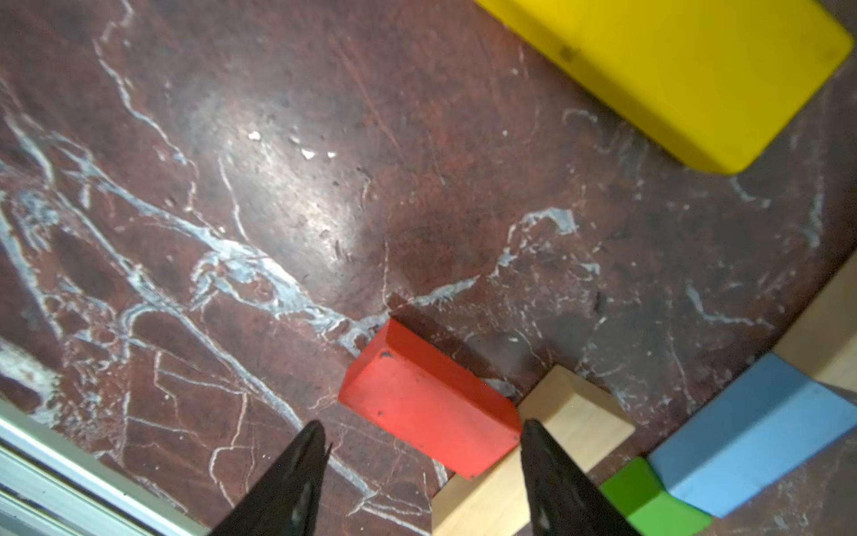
**Distance the end effector must still advance to draw level with the tan block near (x=477, y=507), in cm? Just the number.**
0.5

**Should the end effector go left or right so it's aligned with the tan block near (x=477, y=507)?**
right

**Is the yellow toolbox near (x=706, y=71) less than 26 cm from the gripper's fingertips? (yes/no)**
Yes

**Give me the side offset to the light-blue block near (x=775, y=417), measured from the fingertips. Use cm. Just the number. Count left as positive.**
-11.7

**The tan block near (x=477, y=507) - up or down from the gripper's centerline in the wrist image?**
down

